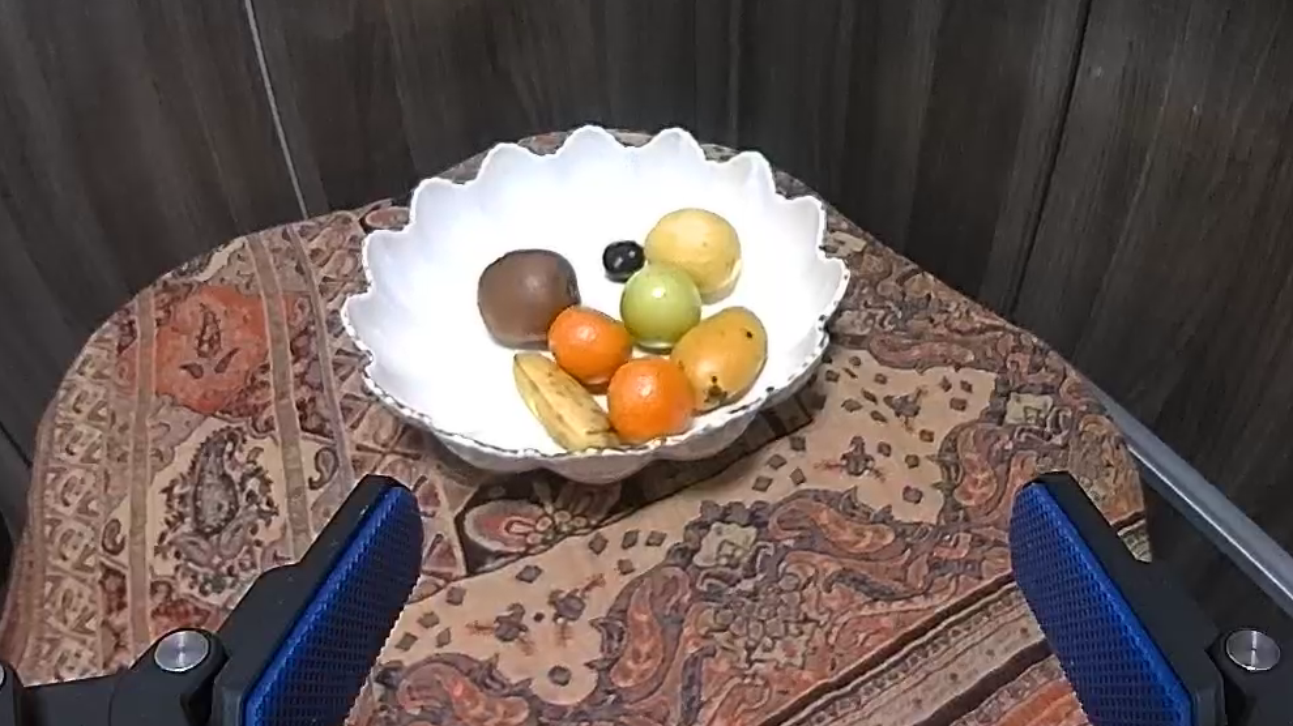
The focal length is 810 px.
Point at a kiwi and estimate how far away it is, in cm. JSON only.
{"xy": [528, 294], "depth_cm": 45.8}
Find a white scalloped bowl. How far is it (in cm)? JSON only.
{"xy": [443, 272], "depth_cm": 49.9}
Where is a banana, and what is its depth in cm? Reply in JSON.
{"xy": [560, 402], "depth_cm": 40.8}
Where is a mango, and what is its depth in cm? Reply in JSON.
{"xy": [724, 357], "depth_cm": 42.2}
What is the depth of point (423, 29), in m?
0.621
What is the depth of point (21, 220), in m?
0.489
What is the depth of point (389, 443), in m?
0.424
